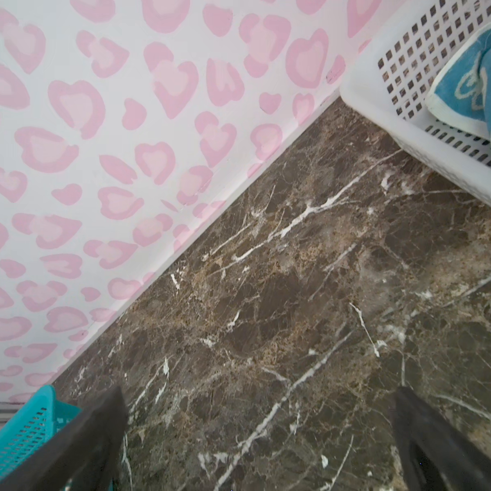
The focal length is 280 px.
> Is the claim 'the white basket near (390, 79) is not on the right side of the photo' correct?
no
> Suppose a camera move to centre the white basket near (390, 79) is too small. Which side of centre will the white basket near (390, 79) still be on, right or left?
right
